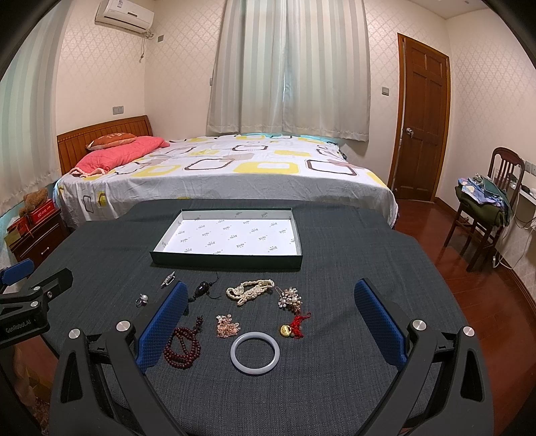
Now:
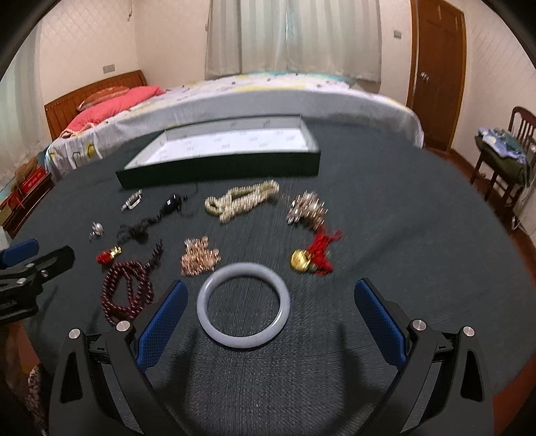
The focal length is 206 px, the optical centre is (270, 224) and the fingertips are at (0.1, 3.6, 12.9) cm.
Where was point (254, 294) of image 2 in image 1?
[260, 348]
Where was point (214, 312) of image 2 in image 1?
[239, 357]
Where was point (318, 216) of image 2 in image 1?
[297, 304]
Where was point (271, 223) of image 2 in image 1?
[269, 307]
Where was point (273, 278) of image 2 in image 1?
[270, 340]
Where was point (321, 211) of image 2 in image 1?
[299, 302]
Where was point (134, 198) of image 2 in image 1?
[170, 277]
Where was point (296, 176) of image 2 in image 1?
[286, 270]
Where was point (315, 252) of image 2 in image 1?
[294, 326]
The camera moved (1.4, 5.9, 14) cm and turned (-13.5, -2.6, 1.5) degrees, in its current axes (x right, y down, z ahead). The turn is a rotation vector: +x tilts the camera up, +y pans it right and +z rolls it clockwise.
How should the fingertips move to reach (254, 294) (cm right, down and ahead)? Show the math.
In image 1: (260, 348)
Lens distortion: too large to triangulate
Depth by eye ≈ 15.2 cm
Right of the camera ≈ -1.2 cm
Down from the camera ≈ 5.4 cm
From the fingertips = (right, down, depth) - fingertips = (-1.2, 5.4, 15.2) - (0.1, 3.6, 12.9) = (-1.3, 1.8, 2.3) cm
Between the fingers? no
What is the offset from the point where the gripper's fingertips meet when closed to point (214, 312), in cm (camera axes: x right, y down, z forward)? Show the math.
In image 1: (239, 357)
Lens distortion: too large to triangulate
Depth by eye ≈ 14.1 cm
Right of the camera ≈ -4.2 cm
Down from the camera ≈ 6.6 cm
From the fingertips = (right, down, depth) - fingertips = (-4.2, 6.6, 14.1) - (0.1, 3.6, 12.9) = (-4.3, 3.0, 1.2) cm
Between the fingers? no
